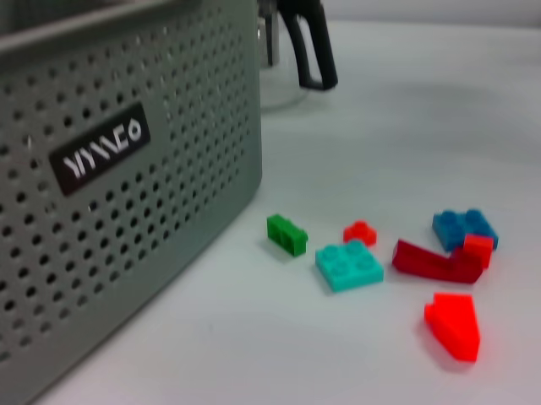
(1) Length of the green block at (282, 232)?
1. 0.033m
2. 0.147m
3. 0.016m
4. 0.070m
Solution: 1
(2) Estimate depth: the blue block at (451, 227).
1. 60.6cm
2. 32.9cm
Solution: 2
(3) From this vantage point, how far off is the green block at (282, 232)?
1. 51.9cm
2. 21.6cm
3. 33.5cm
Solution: 3
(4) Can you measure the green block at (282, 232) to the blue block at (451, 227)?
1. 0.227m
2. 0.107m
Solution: 2
